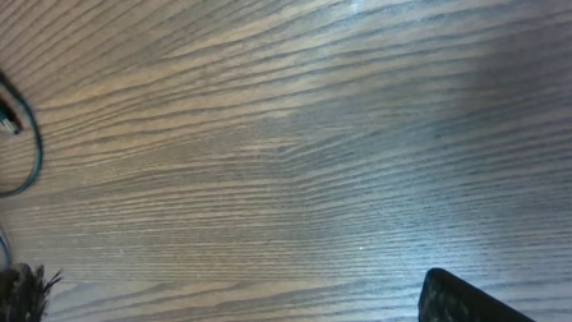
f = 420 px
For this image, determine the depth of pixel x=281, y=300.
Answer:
28.8 cm from the camera.
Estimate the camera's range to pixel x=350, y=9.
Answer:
Roughly 20.4 cm from the viewpoint.
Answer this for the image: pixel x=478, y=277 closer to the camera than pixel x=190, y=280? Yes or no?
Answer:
yes
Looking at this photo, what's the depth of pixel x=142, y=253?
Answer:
Approximately 32.3 cm.
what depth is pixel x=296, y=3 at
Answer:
Estimated at 21.1 cm.
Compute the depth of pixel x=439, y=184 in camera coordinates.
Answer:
Pixel x=439, y=184 sits about 22.2 cm away.
